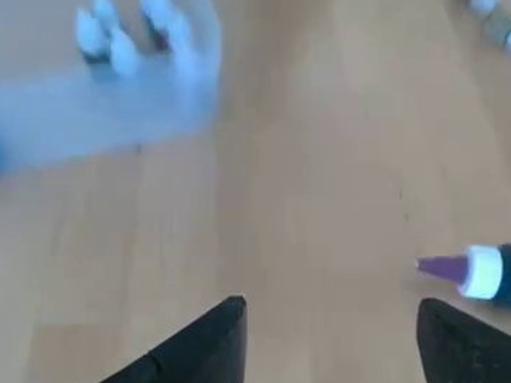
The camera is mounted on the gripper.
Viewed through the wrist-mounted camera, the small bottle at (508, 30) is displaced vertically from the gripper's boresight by 90 millimeters up.
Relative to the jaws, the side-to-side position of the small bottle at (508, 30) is 158 millimeters right.
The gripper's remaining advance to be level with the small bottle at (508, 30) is 290 millimeters.
